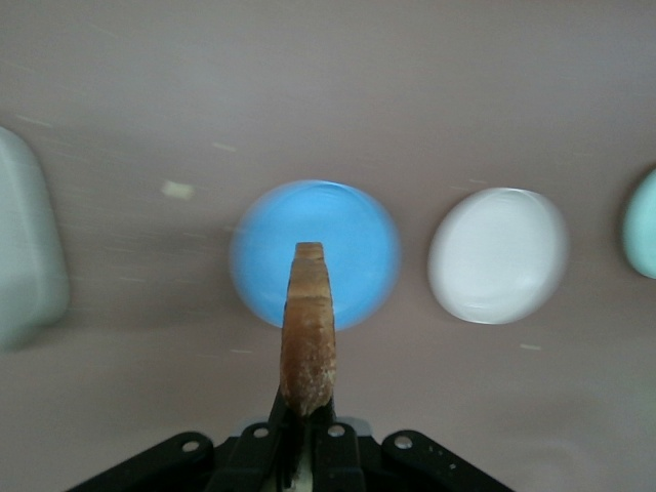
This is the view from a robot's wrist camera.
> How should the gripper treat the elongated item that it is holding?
It should maintain a gentle but secure grip so that the item is neither crushed nor dropped.
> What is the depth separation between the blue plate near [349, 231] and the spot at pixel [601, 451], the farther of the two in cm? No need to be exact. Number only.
22
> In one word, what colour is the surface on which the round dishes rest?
Grey
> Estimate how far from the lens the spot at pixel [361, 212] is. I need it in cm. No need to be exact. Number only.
51
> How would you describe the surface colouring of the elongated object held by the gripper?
Mottled brown with paler patches
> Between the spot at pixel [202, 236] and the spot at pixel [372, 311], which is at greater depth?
spot at pixel [372, 311]
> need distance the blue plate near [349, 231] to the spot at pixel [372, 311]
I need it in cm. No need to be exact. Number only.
12
